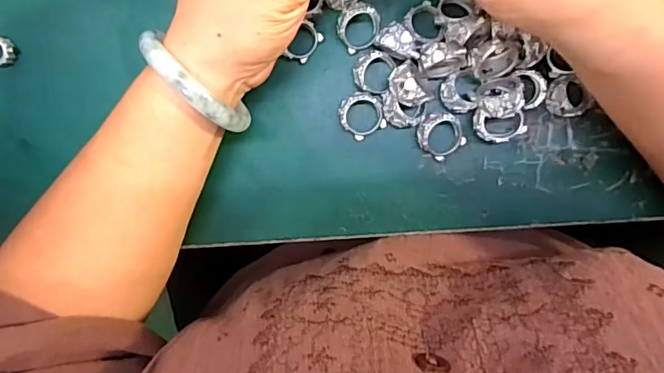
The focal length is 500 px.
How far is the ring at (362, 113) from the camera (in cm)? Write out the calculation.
Opposite edges: (360, 91), (360, 141)
True size ≈ 2.8 cm
Apparent size = 141 - 91 = 50 px
Depth = focal length × true size / apparent size = 500 × 2.8 / 50 = 28.0 cm
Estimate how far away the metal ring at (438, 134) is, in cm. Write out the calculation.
Opposite edges: (416, 138), (465, 138)
True size ≈ 2.8 cm
Apparent size = 465 - 416 = 49 px
Depth = focal length × true size / apparent size = 500 × 2.8 / 49 = 28.6 cm
